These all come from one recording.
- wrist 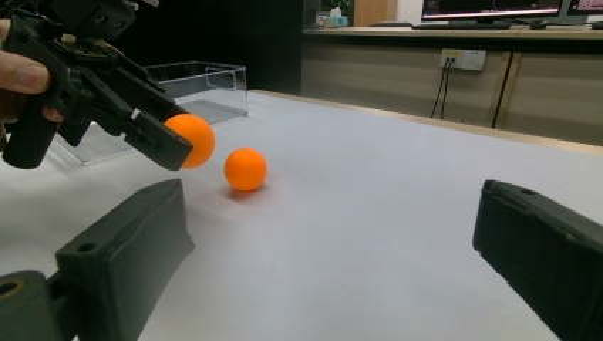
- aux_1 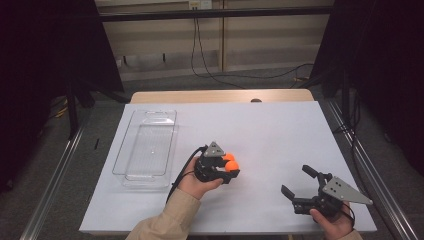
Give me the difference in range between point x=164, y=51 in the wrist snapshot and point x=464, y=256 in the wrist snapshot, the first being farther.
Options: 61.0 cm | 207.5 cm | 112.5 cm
61.0 cm
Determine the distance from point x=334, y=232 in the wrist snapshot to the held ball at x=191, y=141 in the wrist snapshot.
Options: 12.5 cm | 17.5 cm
12.5 cm
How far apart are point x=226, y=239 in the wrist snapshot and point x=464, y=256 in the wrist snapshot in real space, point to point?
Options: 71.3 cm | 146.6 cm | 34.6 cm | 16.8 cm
16.8 cm
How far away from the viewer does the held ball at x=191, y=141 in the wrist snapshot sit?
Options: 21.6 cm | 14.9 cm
21.6 cm
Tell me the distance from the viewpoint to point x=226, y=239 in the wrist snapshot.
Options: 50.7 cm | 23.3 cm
23.3 cm
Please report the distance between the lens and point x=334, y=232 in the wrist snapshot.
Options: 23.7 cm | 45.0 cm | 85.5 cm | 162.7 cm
23.7 cm
